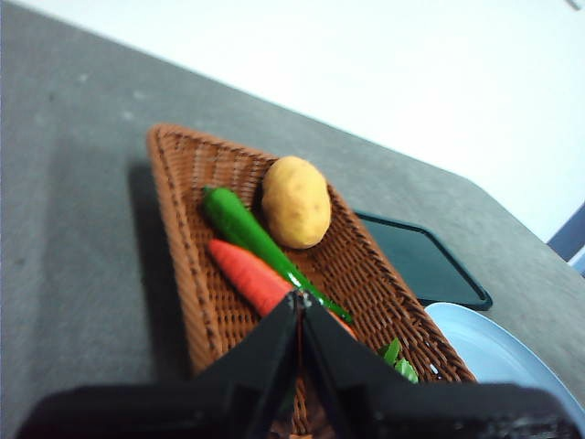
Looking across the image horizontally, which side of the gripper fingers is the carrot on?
Left.
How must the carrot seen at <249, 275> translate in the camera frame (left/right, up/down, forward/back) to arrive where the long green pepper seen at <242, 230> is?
Left 1 centimetre, up 3 centimetres, forward 4 centimetres.
